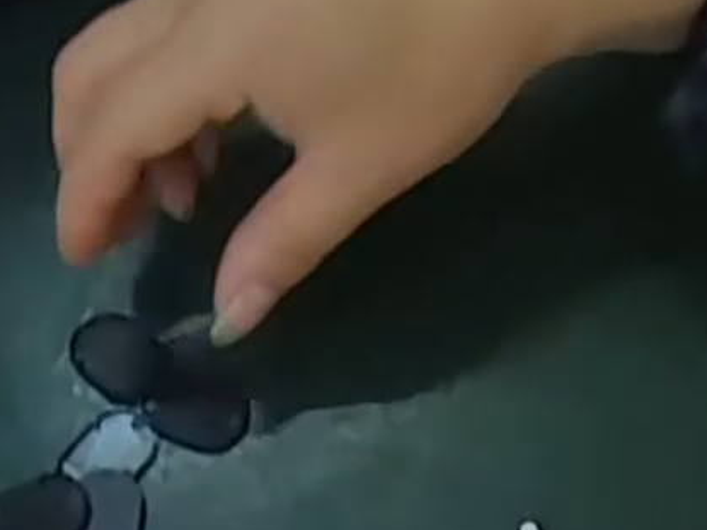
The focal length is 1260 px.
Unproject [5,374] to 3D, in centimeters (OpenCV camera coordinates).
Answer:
(-9.4, 2.9, 33.9)

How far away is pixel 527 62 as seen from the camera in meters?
0.291

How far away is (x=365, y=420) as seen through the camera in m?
0.325

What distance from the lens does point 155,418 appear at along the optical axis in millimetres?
328

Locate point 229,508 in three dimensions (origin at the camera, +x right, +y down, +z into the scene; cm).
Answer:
(-3.1, 6.1, 31.5)

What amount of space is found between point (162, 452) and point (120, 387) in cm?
2.2

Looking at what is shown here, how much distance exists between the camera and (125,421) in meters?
0.328

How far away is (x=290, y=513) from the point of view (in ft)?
1.030

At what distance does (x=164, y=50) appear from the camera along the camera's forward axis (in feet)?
0.913

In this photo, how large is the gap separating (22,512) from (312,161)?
116 millimetres

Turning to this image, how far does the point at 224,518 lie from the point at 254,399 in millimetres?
33

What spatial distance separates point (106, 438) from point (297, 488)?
0.170ft

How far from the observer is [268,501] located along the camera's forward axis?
316 mm

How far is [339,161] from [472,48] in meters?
0.039

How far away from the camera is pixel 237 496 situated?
1.040 ft

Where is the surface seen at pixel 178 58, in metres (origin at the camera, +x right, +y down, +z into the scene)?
(-0.038, -0.045, 0.277)

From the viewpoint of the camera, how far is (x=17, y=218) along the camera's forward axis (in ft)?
1.199

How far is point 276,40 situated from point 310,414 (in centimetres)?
10.0
